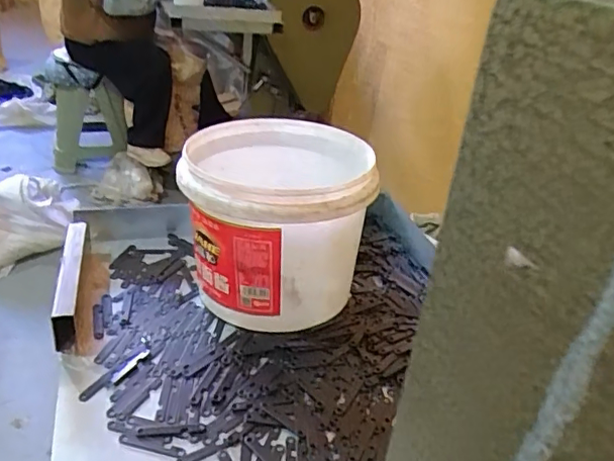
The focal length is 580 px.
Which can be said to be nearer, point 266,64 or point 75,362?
point 75,362

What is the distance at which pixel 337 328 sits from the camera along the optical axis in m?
0.566

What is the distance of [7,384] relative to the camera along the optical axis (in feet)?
5.696

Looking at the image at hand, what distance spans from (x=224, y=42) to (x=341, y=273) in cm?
223.8

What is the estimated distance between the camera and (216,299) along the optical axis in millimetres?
562

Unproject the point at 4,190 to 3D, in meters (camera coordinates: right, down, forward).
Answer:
(-1.029, -0.136, 1.961)

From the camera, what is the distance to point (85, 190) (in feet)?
8.263

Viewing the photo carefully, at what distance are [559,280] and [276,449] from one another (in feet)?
1.332

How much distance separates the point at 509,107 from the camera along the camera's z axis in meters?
0.078

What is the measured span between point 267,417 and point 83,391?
0.154 metres

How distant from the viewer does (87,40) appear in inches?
90.97

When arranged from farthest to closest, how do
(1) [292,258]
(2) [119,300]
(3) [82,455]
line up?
(2) [119,300] → (1) [292,258] → (3) [82,455]

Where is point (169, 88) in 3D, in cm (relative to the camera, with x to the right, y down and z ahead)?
(-58.3, -60.0, 243.6)

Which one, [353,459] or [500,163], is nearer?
[500,163]

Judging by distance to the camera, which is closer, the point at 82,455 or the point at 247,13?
the point at 82,455

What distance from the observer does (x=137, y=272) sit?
0.630m

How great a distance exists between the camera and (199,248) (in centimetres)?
55.1

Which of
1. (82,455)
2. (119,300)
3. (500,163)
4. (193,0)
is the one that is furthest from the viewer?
(193,0)

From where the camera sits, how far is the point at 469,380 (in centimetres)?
9.2

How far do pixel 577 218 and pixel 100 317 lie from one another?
549 millimetres

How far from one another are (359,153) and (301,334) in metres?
0.195

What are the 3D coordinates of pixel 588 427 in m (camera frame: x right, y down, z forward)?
(0.033, 0.023, 0.068)

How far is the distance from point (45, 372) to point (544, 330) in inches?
75.40
